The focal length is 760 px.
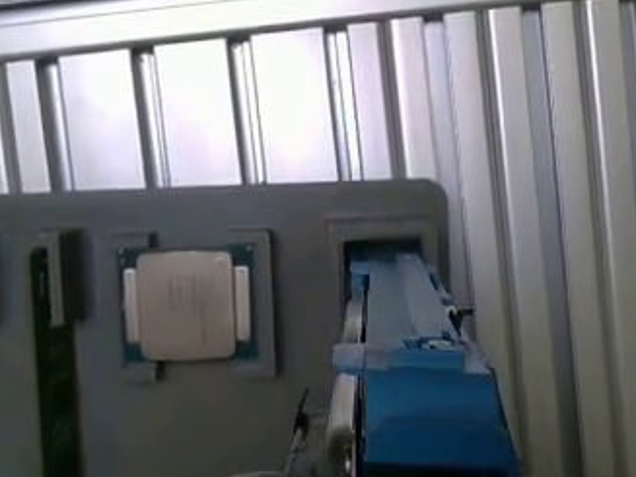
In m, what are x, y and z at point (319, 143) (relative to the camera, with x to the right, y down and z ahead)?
(0.001, -0.039, 0.308)

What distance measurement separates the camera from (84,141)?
311 mm

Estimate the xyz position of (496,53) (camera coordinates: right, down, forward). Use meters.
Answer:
(0.072, -0.075, 0.303)

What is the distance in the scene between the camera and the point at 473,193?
309 mm

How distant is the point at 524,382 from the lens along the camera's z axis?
0.316 meters

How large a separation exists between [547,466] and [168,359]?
0.531 feet

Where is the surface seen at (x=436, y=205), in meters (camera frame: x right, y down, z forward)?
(0.047, -0.013, 0.302)

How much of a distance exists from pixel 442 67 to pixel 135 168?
0.132 metres

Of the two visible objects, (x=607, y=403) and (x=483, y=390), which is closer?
(x=483, y=390)

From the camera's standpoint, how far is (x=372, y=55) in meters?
0.304

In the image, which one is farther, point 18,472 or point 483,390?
point 18,472

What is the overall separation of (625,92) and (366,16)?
0.359 feet

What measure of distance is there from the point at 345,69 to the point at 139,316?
0.417 ft

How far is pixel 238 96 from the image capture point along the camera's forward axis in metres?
0.308

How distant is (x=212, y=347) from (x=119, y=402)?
0.161ft

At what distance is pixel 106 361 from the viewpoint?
0.311 metres

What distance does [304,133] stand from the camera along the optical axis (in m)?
0.308

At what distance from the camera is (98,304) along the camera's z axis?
1.013 feet

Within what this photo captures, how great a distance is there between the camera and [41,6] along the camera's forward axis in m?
0.307

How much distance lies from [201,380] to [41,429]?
0.062 metres
